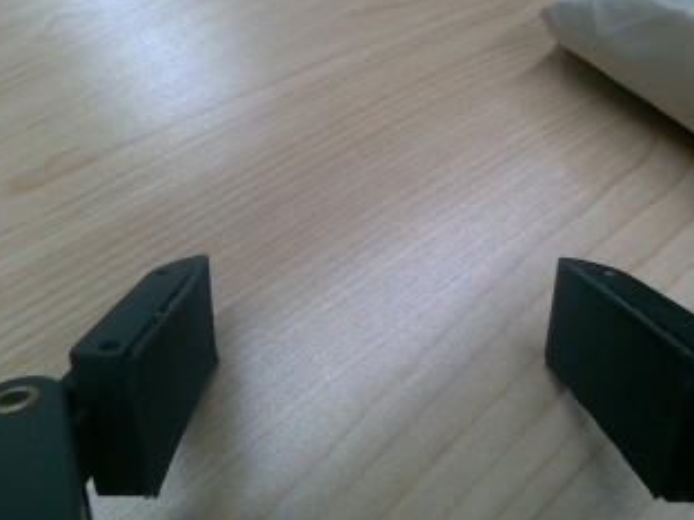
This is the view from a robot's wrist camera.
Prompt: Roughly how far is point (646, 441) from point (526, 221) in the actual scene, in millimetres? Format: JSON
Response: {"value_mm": 64}

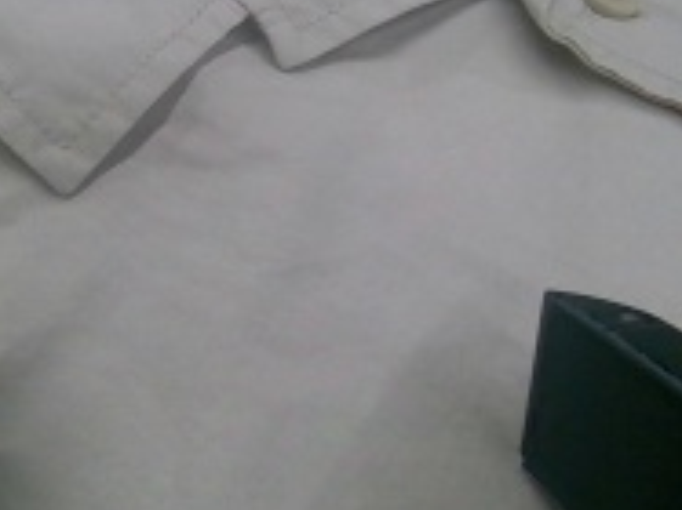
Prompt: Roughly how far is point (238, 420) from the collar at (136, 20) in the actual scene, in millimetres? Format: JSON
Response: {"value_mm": 66}

